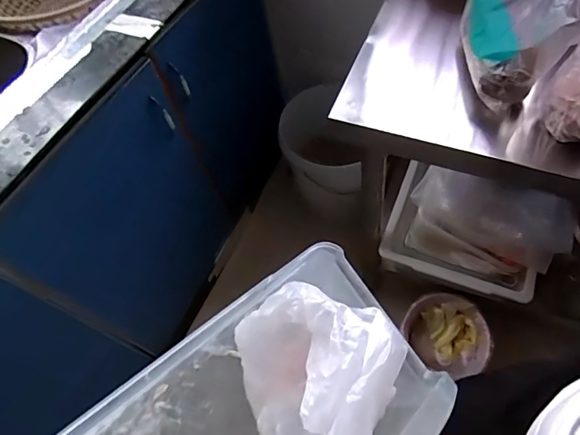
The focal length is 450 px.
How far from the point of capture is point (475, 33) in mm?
630

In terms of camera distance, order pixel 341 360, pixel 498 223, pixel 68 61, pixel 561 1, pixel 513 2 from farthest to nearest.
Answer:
1. pixel 498 223
2. pixel 68 61
3. pixel 513 2
4. pixel 561 1
5. pixel 341 360

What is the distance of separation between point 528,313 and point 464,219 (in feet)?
1.180

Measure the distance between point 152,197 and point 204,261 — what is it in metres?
0.266

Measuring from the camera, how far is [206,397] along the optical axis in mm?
536

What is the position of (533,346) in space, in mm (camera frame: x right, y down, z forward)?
(633, 338, 1097)

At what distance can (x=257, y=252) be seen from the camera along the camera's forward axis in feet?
4.926

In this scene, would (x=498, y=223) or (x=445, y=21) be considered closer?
(x=445, y=21)

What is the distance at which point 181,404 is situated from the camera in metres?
0.526

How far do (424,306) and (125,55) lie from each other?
0.852 m

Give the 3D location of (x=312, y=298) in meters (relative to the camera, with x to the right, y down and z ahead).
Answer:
(0.024, 0.069, 0.404)

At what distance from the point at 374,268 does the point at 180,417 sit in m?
0.767

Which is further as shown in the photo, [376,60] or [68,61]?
[376,60]

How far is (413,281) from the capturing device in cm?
117.2

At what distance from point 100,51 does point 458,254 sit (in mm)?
838

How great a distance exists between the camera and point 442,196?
0.928 m

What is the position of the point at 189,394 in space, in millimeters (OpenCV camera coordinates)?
(-99, 186, 532)

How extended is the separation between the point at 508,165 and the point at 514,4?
0.238 meters

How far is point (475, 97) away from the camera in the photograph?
642mm

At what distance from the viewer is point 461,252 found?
1036 millimetres

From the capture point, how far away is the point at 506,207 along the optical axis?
3.086 feet

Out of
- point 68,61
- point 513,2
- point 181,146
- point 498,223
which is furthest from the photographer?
point 181,146

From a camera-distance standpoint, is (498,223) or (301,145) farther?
(301,145)
